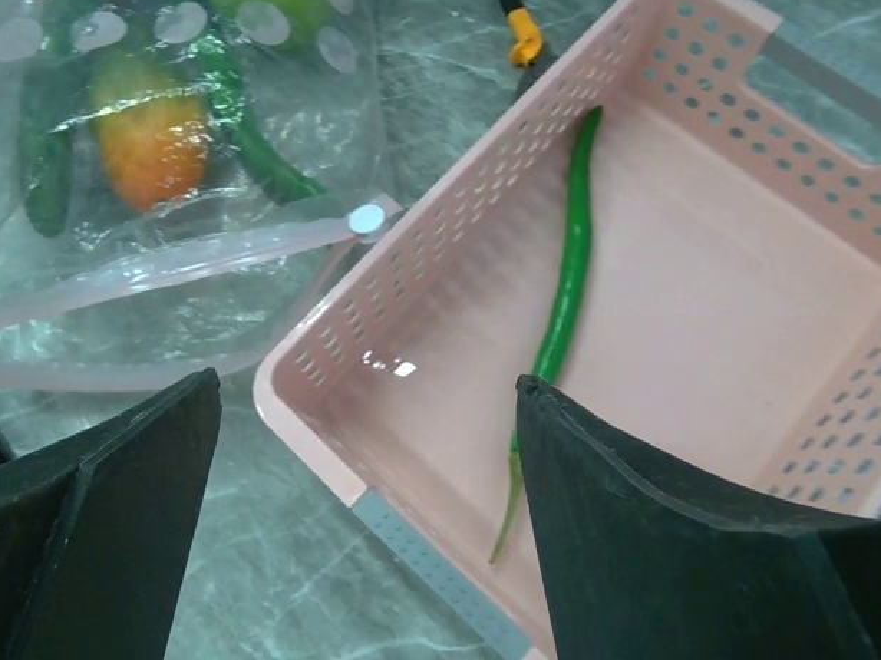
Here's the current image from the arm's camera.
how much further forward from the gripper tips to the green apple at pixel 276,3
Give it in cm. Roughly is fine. 23 cm
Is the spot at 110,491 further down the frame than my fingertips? yes
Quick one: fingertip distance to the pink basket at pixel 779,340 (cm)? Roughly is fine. 28 cm
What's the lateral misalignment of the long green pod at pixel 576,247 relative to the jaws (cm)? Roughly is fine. 11 cm to the right
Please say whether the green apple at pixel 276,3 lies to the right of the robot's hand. no
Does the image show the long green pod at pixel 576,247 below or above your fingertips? above
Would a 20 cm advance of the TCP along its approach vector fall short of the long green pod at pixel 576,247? no
